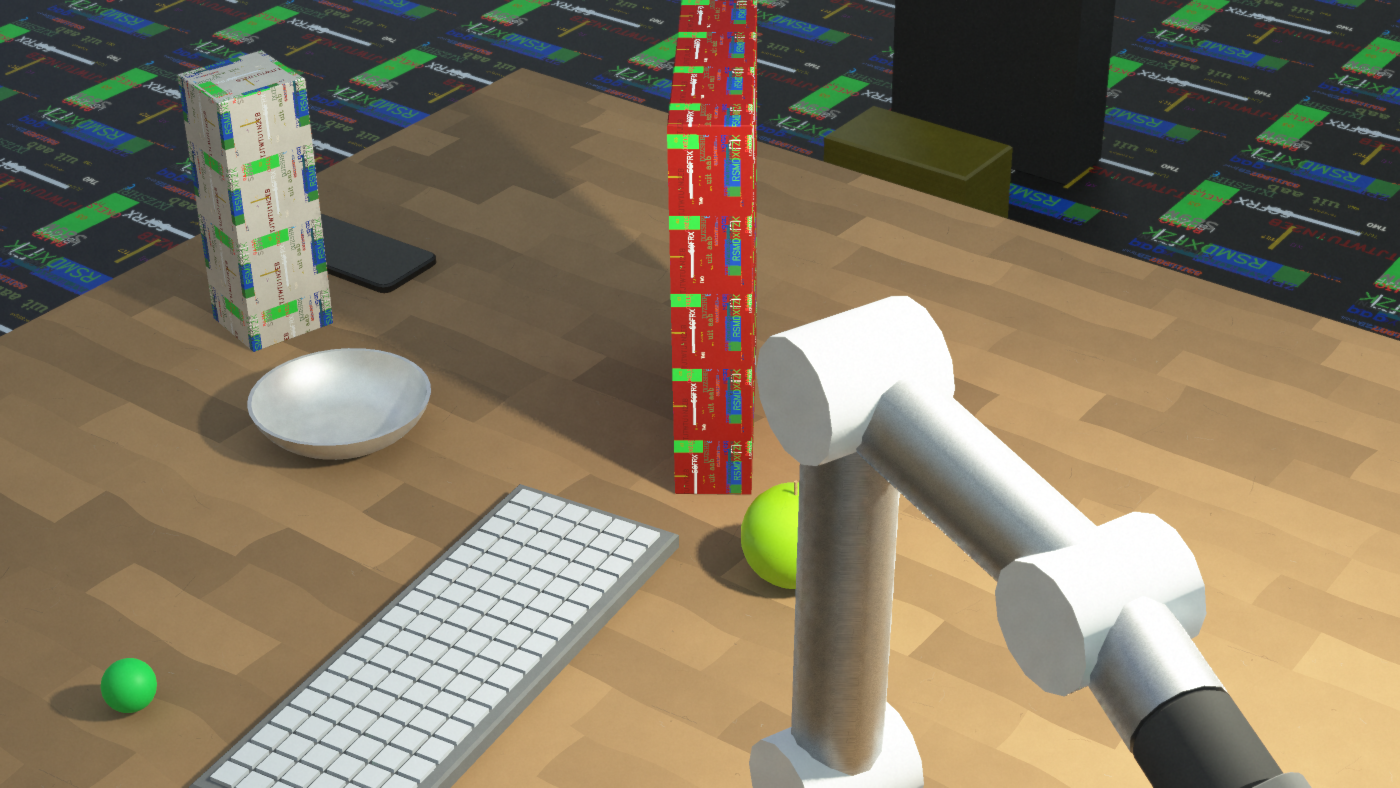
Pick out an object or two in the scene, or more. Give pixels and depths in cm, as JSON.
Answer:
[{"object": "phone", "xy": [371, 256], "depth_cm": 188.0}, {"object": "bowl", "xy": [339, 402], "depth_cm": 169.4}]

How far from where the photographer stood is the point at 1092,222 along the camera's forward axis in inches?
142.74

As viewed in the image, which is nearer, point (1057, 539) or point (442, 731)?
point (1057, 539)

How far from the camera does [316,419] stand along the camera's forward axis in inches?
65.95

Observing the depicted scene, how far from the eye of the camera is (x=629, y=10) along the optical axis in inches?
173.09

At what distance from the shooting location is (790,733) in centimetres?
115.1

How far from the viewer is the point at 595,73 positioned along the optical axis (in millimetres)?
4145

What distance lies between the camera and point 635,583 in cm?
148.9

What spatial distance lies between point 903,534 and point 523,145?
69.1 centimetres

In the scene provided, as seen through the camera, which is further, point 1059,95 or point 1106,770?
point 1059,95

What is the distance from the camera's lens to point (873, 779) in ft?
3.74

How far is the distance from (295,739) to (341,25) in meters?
3.17

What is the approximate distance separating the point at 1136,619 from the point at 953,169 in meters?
2.35

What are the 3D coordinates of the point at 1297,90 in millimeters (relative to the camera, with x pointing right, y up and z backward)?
(1081, 549, -4044)

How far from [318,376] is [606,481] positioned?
252mm

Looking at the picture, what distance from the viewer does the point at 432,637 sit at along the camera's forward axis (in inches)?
56.37

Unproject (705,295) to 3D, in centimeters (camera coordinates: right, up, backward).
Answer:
(0.4, 6.6, -150.5)

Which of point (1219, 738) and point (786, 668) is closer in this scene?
point (1219, 738)
